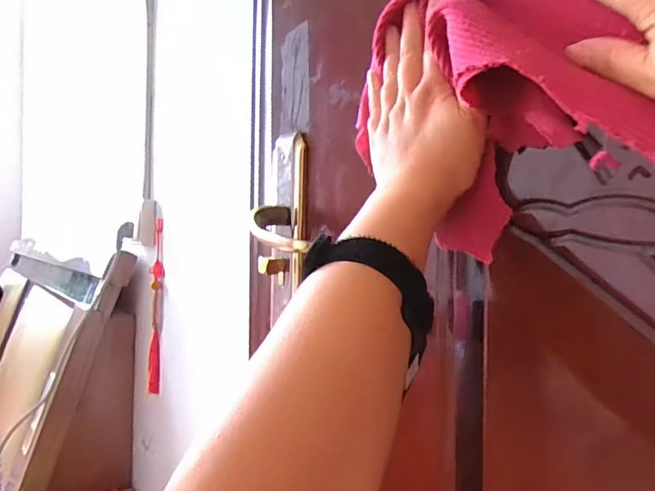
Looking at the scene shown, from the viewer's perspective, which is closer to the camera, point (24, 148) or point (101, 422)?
point (101, 422)

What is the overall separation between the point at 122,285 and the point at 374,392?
870mm

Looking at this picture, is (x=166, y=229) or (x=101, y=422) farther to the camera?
(x=101, y=422)

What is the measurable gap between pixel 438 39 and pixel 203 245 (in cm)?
74.5

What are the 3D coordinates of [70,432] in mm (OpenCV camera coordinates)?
(-509, 371, 912)

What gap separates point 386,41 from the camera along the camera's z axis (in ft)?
1.167

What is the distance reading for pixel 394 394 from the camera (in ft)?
0.659

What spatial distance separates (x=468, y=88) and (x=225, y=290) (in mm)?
827

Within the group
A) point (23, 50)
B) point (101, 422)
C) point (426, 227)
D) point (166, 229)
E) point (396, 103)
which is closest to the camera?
point (426, 227)

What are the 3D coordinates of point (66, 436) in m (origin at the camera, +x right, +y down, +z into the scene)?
(-0.515, 0.377, 0.910)

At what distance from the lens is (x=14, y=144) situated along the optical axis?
2.302 metres

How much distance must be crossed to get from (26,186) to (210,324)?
2.047 m

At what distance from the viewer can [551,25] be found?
10.64 inches

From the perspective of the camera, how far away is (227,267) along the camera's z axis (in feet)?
3.332

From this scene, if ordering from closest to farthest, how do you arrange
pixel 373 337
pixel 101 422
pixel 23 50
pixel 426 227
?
1. pixel 373 337
2. pixel 426 227
3. pixel 101 422
4. pixel 23 50

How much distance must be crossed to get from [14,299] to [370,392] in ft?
7.369

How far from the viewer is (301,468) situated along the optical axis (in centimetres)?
15.4

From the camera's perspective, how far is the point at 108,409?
0.989m

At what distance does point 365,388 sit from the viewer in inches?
7.37

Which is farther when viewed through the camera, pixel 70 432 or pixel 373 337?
pixel 70 432

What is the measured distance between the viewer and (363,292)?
20.9 cm

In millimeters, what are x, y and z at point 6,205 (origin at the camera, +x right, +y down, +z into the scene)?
(-1649, -204, 2371)

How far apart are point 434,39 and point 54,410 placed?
95.9 cm
